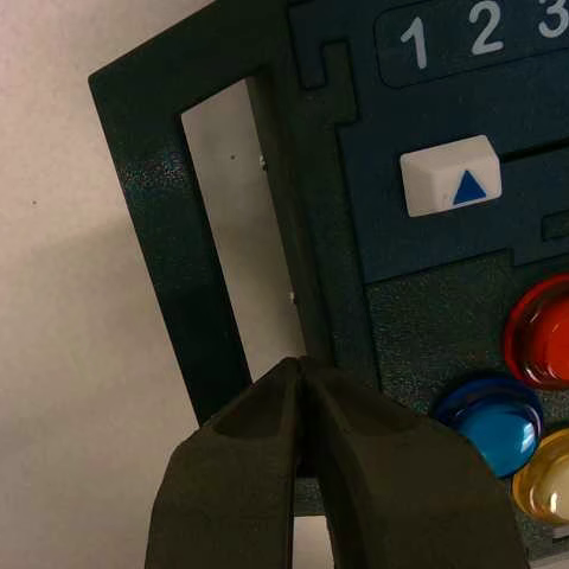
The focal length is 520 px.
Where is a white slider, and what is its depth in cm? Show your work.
Position in the image: (452, 176)
Edges: (403, 187), (499, 164)
Span in pixels = sqrt((499 - 403)^2 + (187 - 164)^2) = 99 px
True span: about 2.0 cm
Depth = focal length * true span / span in pixels = 520 * 2.0 / 99 = 10.5 cm
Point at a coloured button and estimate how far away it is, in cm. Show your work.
Position in the image: (567, 331)
Edges: (564, 273), (564, 388)
Span in pixels = 388 - 273 = 115 px
True span: about 2.9 cm
Depth = focal length * true span / span in pixels = 520 * 2.9 / 115 = 13.1 cm
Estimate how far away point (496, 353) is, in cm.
13.2
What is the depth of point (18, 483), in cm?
23.2
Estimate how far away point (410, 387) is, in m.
0.13
